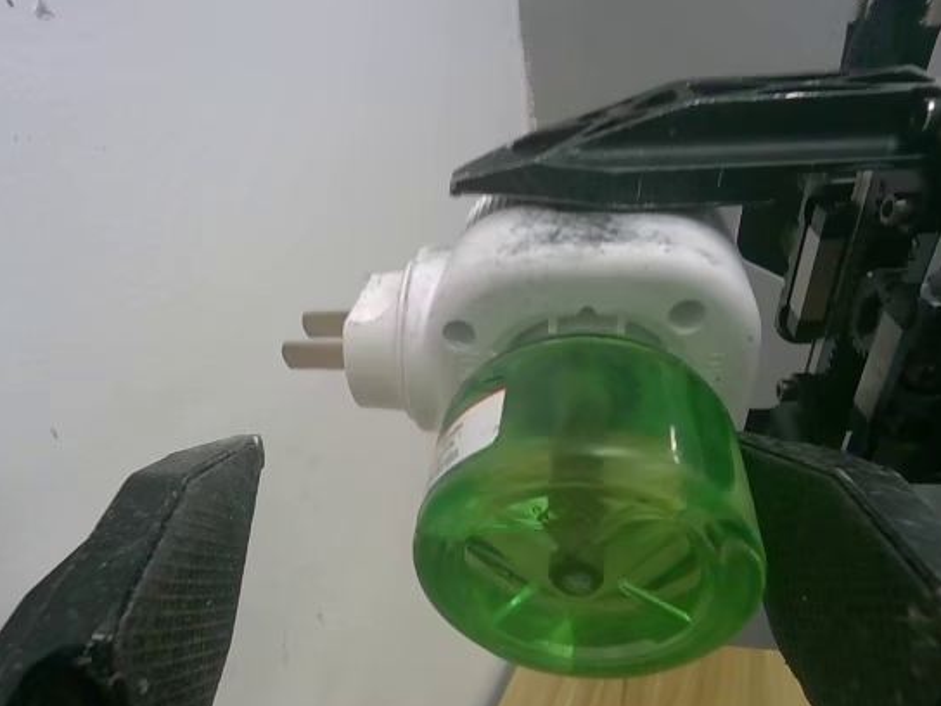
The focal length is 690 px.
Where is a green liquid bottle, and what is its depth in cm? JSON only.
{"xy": [588, 539], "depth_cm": 8.2}
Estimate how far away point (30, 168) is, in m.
0.205
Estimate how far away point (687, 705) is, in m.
0.481
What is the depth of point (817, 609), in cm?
7.8
